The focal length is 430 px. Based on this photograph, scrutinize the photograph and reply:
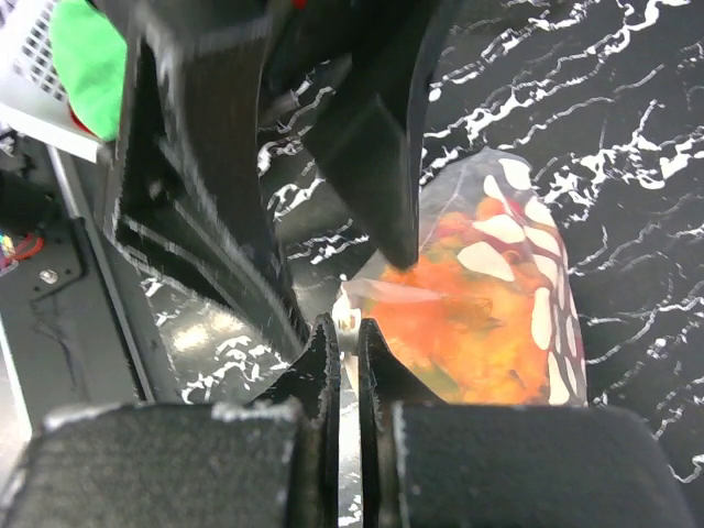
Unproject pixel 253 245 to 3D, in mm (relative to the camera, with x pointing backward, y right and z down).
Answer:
(-120, -29, -6)

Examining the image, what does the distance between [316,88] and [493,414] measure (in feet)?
1.599

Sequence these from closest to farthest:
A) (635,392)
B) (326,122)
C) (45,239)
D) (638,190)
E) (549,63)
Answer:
(326,122)
(635,392)
(638,190)
(549,63)
(45,239)

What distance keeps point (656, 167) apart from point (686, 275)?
0.343 ft

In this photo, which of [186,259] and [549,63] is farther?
[549,63]

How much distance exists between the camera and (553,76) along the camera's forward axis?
17.10 inches

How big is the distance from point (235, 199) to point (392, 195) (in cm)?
8.4

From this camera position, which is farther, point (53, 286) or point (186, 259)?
point (53, 286)

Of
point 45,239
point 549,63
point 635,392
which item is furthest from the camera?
point 45,239

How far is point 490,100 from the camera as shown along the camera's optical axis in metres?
0.439

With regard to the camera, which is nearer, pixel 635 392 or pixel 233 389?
pixel 635 392

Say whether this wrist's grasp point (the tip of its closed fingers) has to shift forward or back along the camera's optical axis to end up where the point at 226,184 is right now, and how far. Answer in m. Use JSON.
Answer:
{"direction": "back", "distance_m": 0.047}

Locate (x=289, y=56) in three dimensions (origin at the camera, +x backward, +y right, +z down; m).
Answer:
(-0.128, -0.020, -0.063)

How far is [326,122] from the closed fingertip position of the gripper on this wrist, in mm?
88

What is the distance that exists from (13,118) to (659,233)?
1.986ft

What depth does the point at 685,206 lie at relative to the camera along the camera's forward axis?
15.39 inches

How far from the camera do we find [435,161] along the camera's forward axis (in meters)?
0.435

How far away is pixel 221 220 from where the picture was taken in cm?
10.7

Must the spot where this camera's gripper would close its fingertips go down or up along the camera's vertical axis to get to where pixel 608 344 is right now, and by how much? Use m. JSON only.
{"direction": "down", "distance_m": 0.048}

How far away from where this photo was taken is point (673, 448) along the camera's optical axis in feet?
1.164

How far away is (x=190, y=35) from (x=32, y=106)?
1.610 ft

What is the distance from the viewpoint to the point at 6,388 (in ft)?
1.483

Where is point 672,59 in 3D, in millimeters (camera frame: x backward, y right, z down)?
(-420, 312, -206)

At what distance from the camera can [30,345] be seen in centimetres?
45.7

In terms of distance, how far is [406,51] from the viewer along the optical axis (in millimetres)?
139

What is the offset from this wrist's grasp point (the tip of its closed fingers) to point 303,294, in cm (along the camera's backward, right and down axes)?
(-27.9, -5.1, 0.6)

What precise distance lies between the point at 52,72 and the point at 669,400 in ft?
2.210
